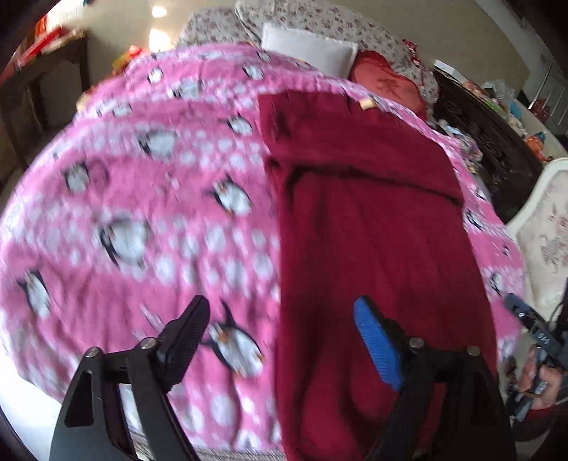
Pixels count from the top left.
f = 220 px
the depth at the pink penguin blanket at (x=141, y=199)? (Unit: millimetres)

180 millimetres

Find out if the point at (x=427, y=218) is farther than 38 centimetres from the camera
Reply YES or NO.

NO

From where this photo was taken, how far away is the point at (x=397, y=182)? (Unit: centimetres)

26.7 centimetres

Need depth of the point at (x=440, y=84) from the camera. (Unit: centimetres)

87.0 centimetres

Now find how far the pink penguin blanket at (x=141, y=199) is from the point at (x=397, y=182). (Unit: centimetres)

31.3 centimetres

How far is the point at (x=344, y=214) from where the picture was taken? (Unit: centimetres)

22.0 centimetres

